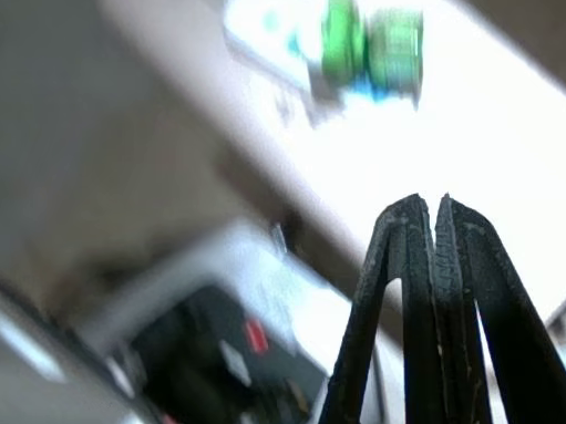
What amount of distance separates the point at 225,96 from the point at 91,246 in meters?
0.775

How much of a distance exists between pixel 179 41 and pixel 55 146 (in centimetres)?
80.3

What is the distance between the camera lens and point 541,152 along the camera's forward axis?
0.570 m

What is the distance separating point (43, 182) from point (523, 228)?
1.039 metres

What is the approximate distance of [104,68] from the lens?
1.426 meters

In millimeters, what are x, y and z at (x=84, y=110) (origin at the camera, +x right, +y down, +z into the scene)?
(-365, -189, 1406)

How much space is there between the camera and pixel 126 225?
52.86 inches

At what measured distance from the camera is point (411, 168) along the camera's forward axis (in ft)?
1.956

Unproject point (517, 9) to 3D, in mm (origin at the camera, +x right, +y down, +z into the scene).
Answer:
(203, -175, 609)

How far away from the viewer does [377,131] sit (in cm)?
61.2

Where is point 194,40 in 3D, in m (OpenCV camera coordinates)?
(-0.076, -0.152, 0.660)

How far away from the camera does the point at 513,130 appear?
58.0 centimetres

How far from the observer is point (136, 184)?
135.8 centimetres

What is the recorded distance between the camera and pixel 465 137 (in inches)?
23.22

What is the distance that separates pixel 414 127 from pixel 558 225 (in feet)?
0.474

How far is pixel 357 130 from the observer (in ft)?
2.019
